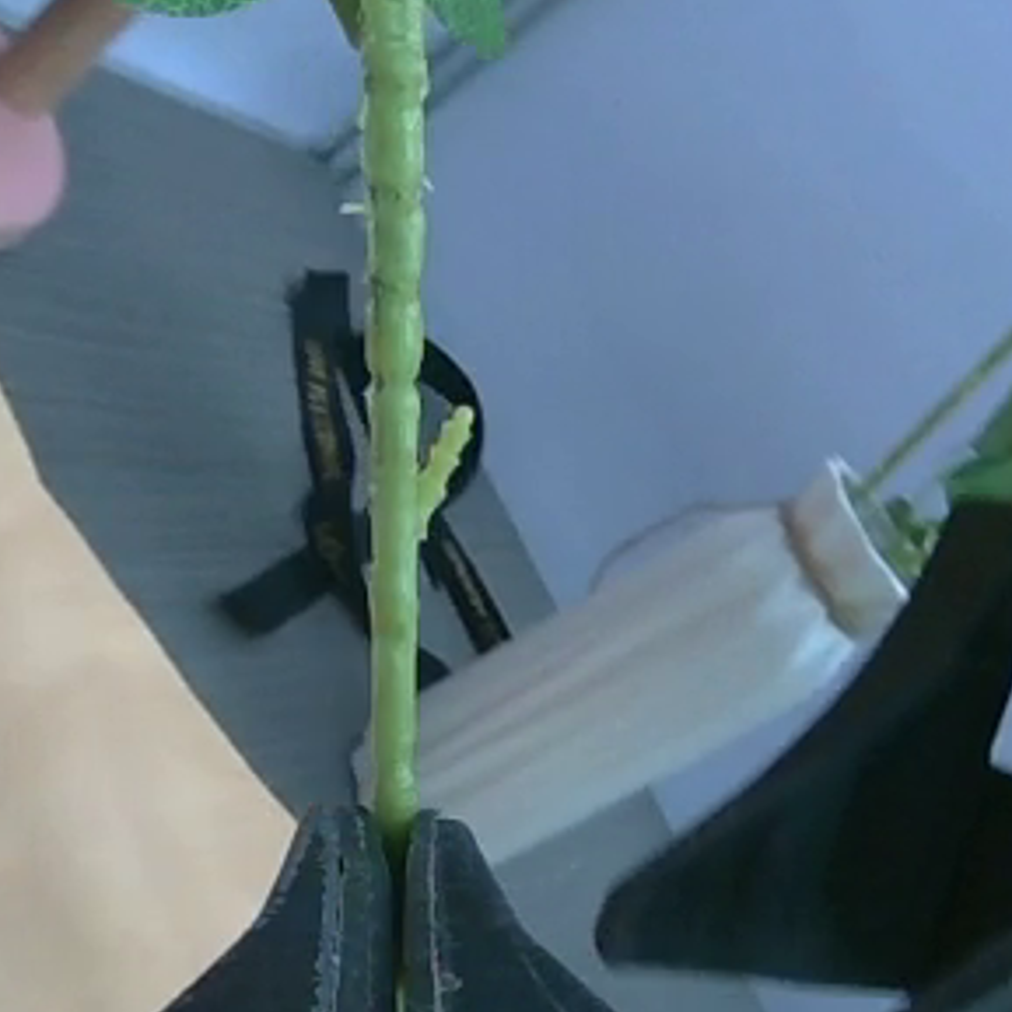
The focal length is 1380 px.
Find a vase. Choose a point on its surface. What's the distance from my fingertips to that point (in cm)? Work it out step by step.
Where the fingertips would meet: at (392, 837), depth: about 14.9 cm
Vase: at (744, 607), depth: about 50.5 cm
Ahead = object depth - fingertip depth = 50.5 - 14.9 = 35.6 cm
Right of the fingertips: about 12.1 cm
Down from the fingertips: about -4.1 cm
Distance = sqrt(ahead^2 + right^2 + down^2) = sqrt(35.6^2 + 12.1^2 + (-4.1)^2) = 37.8 cm
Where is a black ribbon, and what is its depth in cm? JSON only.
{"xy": [323, 565], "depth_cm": 66.3}
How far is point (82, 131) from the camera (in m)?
0.693
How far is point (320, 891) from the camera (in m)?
0.114
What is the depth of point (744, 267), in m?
0.849
